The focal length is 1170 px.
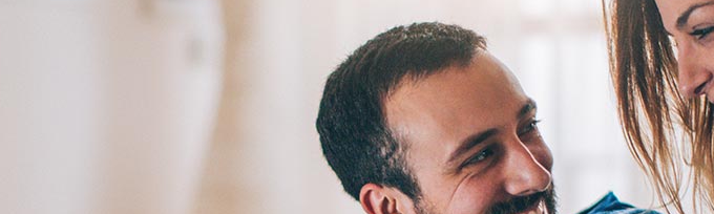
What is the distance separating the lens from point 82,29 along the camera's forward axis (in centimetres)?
402

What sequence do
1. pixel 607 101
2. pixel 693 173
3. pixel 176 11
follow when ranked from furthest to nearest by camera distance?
pixel 176 11 → pixel 607 101 → pixel 693 173

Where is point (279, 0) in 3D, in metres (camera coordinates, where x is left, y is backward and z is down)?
(0.27, -4.02, -0.37)

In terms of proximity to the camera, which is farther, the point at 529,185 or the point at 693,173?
the point at 693,173

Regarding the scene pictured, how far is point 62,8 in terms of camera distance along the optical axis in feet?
12.9

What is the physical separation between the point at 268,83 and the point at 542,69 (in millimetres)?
955

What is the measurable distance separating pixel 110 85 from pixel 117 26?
21cm

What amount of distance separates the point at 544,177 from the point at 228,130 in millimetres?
2517

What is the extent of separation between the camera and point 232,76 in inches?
155

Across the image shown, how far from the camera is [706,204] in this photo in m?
1.82

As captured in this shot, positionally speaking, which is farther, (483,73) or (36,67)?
(36,67)

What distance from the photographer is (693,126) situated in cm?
171

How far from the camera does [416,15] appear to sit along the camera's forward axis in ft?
12.4

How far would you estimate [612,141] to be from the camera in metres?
3.43

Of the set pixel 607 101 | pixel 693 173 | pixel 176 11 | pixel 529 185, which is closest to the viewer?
pixel 529 185

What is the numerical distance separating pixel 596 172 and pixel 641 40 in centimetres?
186

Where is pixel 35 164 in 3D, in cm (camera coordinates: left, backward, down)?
(107, -387, 19)

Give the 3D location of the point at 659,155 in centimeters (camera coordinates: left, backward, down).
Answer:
(-44, -172, 7)

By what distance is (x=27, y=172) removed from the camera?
3.84 m

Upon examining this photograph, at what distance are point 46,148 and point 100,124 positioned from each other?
241 mm

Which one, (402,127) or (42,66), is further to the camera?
(42,66)

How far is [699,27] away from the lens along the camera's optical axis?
1487mm

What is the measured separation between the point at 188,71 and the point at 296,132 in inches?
23.7
